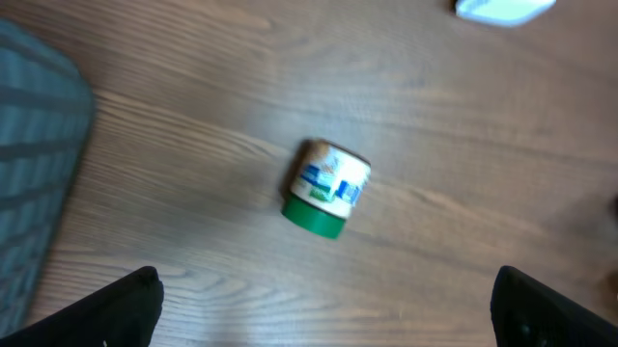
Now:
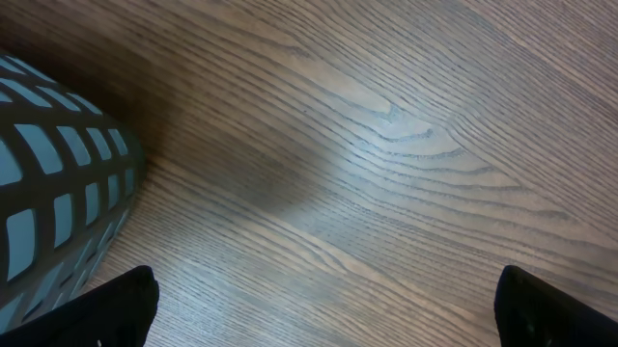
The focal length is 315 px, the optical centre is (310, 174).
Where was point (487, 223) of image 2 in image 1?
[366, 99]
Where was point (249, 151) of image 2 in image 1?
[174, 75]
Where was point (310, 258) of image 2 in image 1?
[240, 151]
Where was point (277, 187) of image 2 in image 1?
[201, 99]
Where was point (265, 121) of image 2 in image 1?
[181, 50]
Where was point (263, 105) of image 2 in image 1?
[176, 38]
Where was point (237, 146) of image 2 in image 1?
[163, 72]
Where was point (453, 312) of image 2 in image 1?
hidden
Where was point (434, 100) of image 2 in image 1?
[302, 14]
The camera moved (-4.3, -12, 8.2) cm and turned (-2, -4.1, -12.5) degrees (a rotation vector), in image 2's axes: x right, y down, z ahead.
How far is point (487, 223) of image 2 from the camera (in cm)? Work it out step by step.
Match in image 1: (366, 99)
Lens distortion: small
Without the rotation = (366, 99) rotated by (2, 4.1, 12.5) degrees = (407, 103)
Parallax in y = 103 - 223 = -120 px
Pixels from centre = 103 - 174 = -71 px
Depth = (focal length * move down - pixels from centre * move ahead) / parallax = (315 * (-12) - (-71) * 8.2) / (-120) = (-3780 - (-582.2)) / (-120) = -3197.8 / (-120) = 26.6 cm
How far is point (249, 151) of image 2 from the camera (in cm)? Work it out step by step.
Match in image 1: (174, 75)
Lens distortion: small
Without the rotation = (174, 75) rotated by (2, 4.1, 12.5) degrees = (223, 41)
Parallax in y = 41 - 151 = -110 px
Pixels from centre = 41 - 174 = -133 px
Depth = (focal length * move down - pixels from centre * move ahead) / parallax = (315 * (-12) - (-133) * 8.2) / (-110) = (-3780 - (-1090.6)) / (-110) = -2689.4 / (-110) = 24.4 cm
